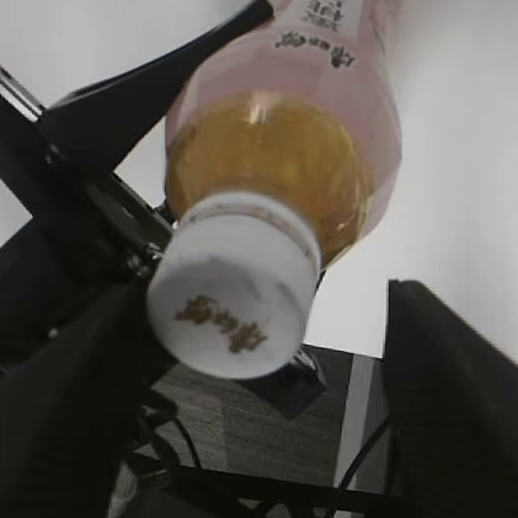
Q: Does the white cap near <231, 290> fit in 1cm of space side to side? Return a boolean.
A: false
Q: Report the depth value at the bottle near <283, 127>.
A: 12.0cm
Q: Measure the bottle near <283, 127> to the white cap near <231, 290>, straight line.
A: 3.8cm
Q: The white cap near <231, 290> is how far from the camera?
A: 9.8cm
